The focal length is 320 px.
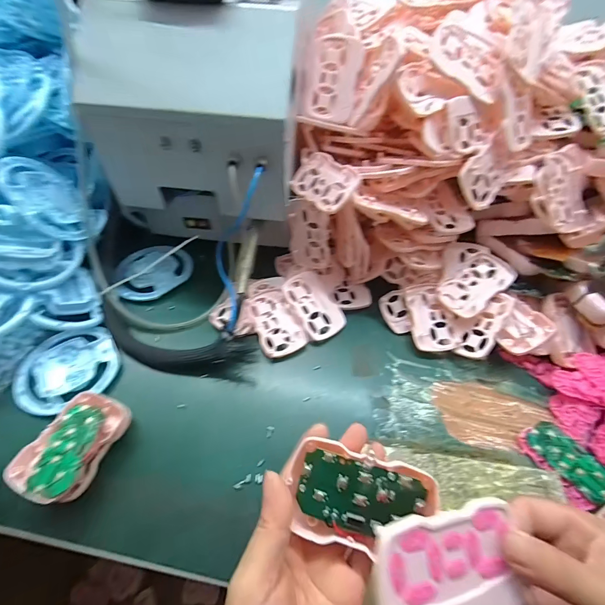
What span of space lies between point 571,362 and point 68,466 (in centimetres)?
52.5

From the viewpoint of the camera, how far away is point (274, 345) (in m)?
0.39

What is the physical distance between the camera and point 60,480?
271 mm

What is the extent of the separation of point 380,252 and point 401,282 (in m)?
0.05

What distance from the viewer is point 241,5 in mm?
311

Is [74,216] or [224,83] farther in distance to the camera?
[74,216]

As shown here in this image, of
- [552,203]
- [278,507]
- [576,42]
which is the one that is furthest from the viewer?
[576,42]

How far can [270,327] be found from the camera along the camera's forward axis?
402 mm

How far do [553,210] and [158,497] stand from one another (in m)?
0.51

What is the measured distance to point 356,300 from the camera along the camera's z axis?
0.44 m

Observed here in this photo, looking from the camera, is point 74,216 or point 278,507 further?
point 74,216

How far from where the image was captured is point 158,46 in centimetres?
30.8

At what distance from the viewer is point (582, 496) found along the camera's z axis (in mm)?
306

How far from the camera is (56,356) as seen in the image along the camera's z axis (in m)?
0.38

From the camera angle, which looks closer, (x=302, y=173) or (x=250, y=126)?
(x=250, y=126)

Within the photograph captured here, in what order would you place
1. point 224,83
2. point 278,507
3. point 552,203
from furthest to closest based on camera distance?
point 552,203
point 224,83
point 278,507

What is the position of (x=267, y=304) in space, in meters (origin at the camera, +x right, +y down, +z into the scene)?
(-0.045, 0.003, 0.418)

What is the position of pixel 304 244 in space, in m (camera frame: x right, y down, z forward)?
(0.003, -0.075, 0.419)

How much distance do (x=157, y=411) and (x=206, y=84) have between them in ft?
1.09

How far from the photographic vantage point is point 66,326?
37.9 cm

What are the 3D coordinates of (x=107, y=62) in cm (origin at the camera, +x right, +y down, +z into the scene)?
(-18.3, -22.6, 30.5)

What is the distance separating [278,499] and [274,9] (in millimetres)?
410

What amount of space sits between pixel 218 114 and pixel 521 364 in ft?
1.46
